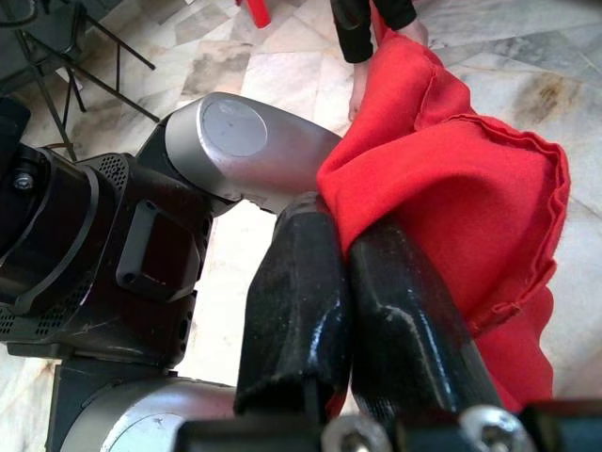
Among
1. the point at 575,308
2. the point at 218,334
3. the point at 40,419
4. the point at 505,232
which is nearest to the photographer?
the point at 505,232

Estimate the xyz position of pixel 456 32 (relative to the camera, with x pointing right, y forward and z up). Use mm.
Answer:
(448, 1079, 548)

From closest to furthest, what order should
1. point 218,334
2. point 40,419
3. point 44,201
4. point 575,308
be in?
point 44,201 < point 575,308 < point 218,334 < point 40,419

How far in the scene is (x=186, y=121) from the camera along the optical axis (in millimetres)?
268

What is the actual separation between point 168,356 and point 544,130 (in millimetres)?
964

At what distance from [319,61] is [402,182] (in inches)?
54.54

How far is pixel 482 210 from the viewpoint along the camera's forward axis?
7.2cm

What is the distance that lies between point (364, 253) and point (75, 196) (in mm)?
151

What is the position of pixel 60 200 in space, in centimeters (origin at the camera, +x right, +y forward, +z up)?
(-10.1, 15.8, 1.0)

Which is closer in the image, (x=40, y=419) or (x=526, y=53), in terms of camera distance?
(x=526, y=53)

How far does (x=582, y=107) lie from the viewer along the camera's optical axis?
0.862 metres

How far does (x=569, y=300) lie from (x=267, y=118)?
723 millimetres

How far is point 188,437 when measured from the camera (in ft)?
0.163

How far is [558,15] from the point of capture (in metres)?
0.980

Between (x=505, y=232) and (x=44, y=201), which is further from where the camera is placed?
(x=44, y=201)

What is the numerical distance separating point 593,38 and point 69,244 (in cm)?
120.0

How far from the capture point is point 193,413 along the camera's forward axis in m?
0.183

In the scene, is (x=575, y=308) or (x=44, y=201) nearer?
(x=44, y=201)

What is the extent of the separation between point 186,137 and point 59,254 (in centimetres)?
12.9

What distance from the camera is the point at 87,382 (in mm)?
201

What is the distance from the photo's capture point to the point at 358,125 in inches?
4.37

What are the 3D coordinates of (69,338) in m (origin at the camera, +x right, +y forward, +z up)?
(-0.109, 0.177, -0.054)

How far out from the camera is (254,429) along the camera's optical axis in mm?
50
